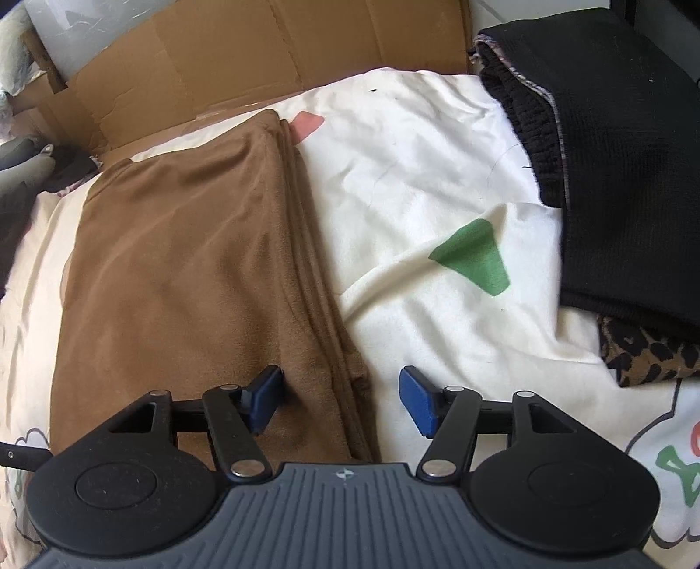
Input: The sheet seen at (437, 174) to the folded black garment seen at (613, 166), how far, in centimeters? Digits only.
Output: 12.8
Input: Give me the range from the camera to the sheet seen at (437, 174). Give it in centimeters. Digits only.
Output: 21.3
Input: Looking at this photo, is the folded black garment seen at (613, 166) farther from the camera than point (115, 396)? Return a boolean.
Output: false
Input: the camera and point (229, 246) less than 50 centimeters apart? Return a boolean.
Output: true
